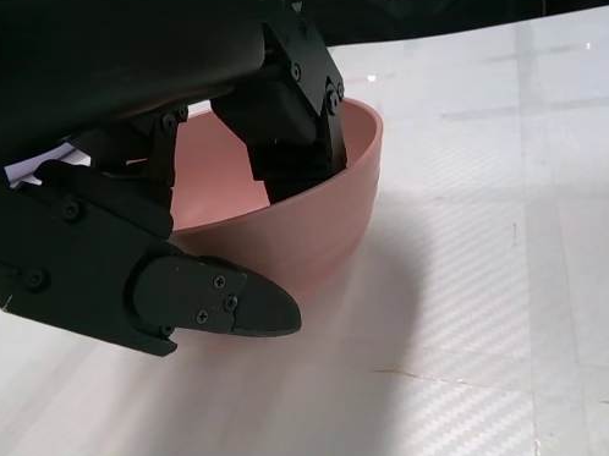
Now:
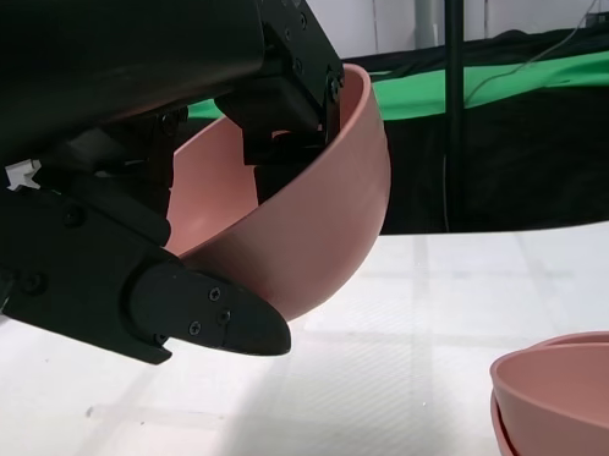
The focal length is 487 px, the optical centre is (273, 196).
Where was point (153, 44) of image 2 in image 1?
on the gripper
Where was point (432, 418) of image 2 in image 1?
[551, 175]
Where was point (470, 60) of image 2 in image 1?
out of view
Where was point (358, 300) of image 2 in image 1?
[450, 88]
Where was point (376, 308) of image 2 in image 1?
[471, 92]
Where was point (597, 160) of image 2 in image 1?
out of view
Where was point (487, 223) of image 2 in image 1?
hidden
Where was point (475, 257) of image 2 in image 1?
[592, 31]
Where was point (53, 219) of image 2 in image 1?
on the gripper
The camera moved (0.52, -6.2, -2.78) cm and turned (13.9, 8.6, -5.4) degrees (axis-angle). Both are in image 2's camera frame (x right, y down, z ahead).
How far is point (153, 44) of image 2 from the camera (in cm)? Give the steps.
In image 1: it moves with the camera, so can't triangulate
Depth by eye ≈ 7.1 cm
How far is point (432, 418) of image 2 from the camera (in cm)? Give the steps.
In image 1: (551, 175)
Lens distortion: small
Corrected for the turn = (551, 175) rotated by (-13.9, -8.6, 5.4) degrees = (462, 314)
Disparity in y = 314 - 418 = -104 px
Pixels from centre = 314 - 196 = 118 px
Depth = (focal length × move down - pixels from centre × move ahead) / disparity = (487 × (-6.2) - 118 × (-2.78)) / (-104) = (-3019.4 - (-328.04)) / (-104) = -2691.36 / (-104) = 25.9 cm
